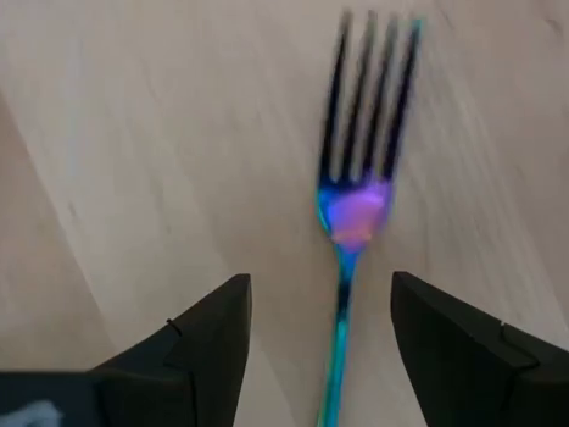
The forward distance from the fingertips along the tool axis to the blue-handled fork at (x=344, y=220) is 16 mm.
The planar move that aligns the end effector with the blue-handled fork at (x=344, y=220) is 8 mm to the right and 14 mm up.
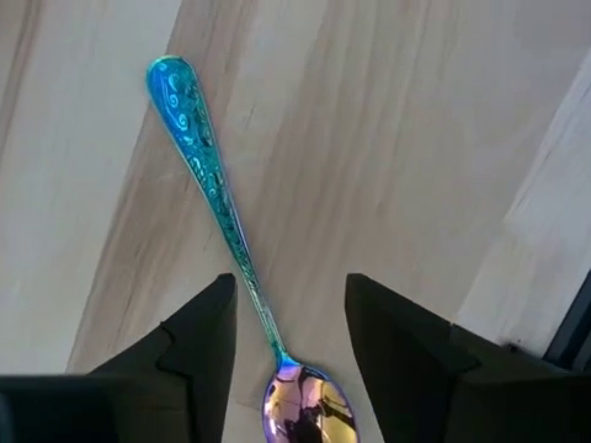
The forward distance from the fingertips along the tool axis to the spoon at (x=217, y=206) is 42 mm.
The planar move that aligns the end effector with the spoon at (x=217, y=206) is 25 mm to the left and 13 mm up.
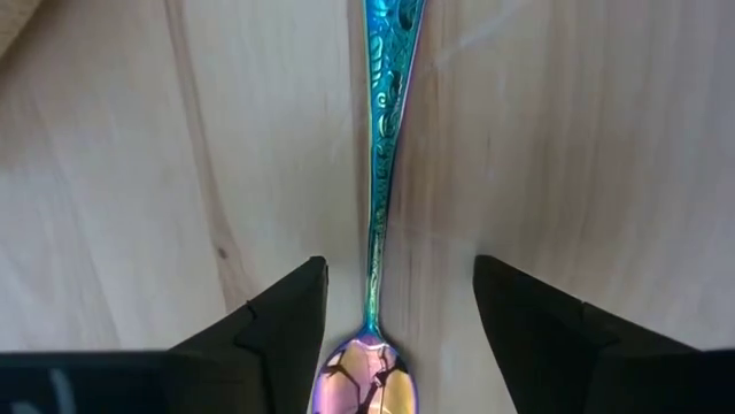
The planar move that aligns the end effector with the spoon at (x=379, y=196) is 8 mm to the left and 24 mm up.
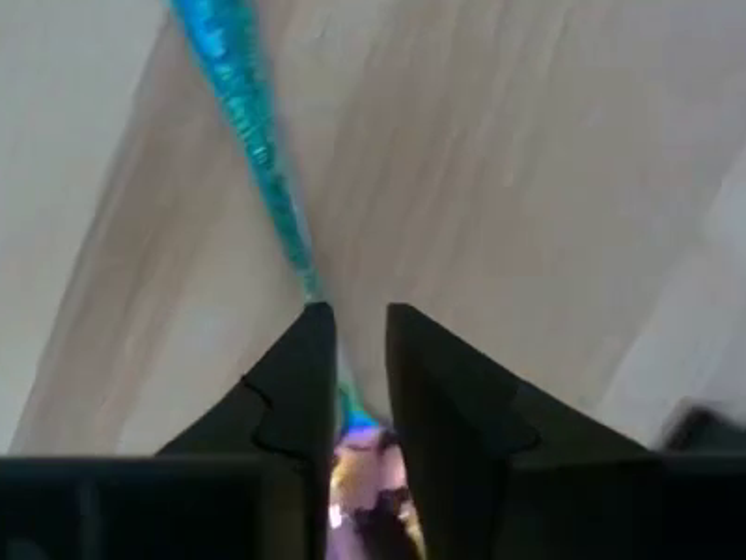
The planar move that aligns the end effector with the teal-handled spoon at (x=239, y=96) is 26 mm to the left and 37 mm up.
